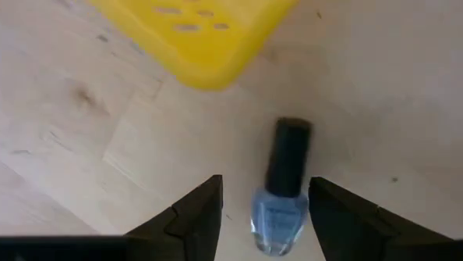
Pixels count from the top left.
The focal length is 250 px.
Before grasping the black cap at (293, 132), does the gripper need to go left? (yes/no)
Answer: no
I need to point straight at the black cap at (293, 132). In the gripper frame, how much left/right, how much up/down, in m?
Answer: right by 0.013 m and up by 0.021 m
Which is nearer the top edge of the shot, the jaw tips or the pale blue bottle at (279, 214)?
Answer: the jaw tips
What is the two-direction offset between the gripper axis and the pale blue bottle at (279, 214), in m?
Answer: right by 0.007 m and down by 0.016 m
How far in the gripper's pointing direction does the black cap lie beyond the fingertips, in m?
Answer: 0.009 m
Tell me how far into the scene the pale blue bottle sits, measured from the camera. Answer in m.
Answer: 0.115 m
